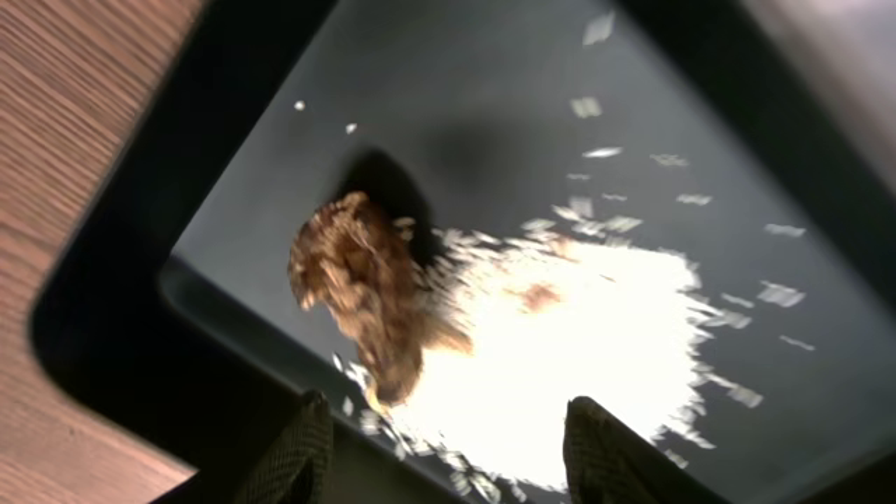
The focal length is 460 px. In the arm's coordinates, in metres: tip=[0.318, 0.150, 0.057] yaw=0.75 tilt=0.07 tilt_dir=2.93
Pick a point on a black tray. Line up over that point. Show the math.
Black tray: pixel (135, 361)
Going straight down, the gripper lands at: (454, 288)
Gap right in the picture ≈ -0.102 m
Gap up in the picture ≈ -0.021 m
Picture right, in the arm's axes = (cos(yaw), sin(yaw)) = (cos(0.75), sin(0.75)) = (0.732, 0.682)
Picture up, in the arm's axes = (-sin(yaw), cos(yaw)) = (-0.682, 0.732)
Move = gap right · picture right + gap up · picture up = -0.102 · (0.732, 0.682) + (-0.021) · (-0.682, 0.732) = (-0.060, -0.085) m
New position = tip + move = (0.318, 0.150) + (-0.060, -0.085) = (0.258, 0.065) m
Length of the move = √((-0.060)² + (-0.085)²) = 0.104 m
Lined up already (within 0.02 m)? 0.104 ≥ 0.02, so no
